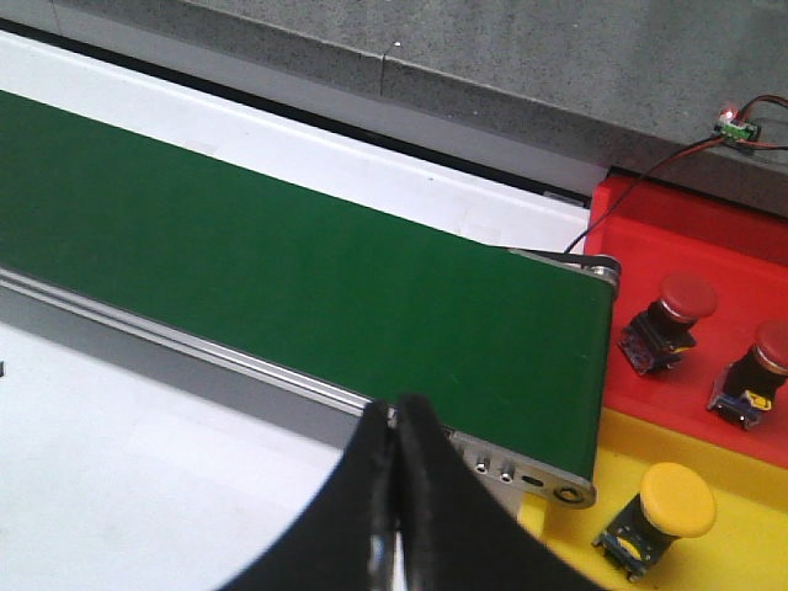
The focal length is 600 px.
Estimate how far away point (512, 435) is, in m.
0.332
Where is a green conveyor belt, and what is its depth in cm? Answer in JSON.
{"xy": [373, 302], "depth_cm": 38.4}
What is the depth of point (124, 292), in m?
0.368
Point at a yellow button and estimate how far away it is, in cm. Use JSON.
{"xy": [677, 499], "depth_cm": 30.9}
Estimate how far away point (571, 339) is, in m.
0.380
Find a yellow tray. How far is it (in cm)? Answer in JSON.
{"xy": [743, 554], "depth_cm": 37.1}
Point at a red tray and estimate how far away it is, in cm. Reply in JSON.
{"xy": [666, 230], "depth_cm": 56.3}
